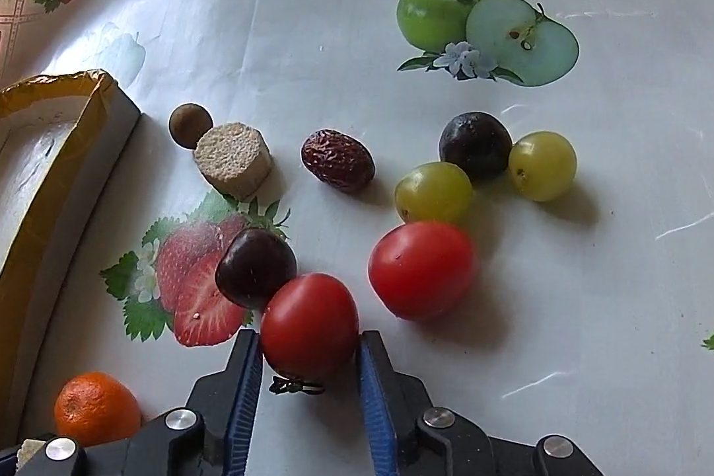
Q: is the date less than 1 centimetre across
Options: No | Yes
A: No
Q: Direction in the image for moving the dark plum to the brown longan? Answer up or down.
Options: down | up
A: up
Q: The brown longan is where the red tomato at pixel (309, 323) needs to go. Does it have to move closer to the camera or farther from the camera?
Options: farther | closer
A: farther
